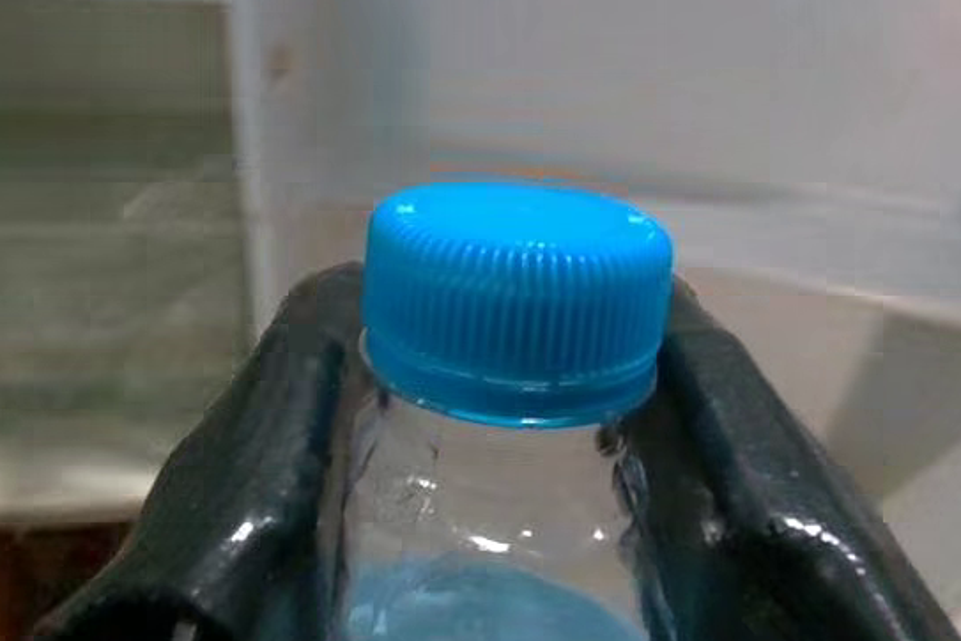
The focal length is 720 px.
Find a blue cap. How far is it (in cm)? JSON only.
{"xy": [519, 298], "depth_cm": 6.1}
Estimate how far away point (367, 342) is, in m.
0.072
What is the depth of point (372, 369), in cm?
7.1
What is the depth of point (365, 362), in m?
0.072
